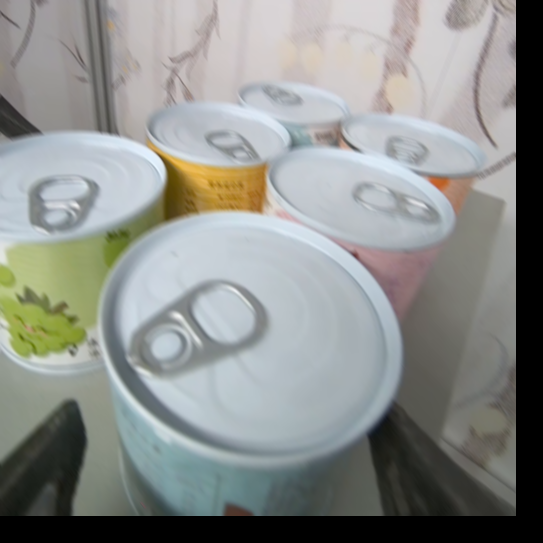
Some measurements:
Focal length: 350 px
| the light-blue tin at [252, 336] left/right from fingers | right: 0.8 cm |
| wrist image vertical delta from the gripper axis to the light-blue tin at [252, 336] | up: 2.6 cm |
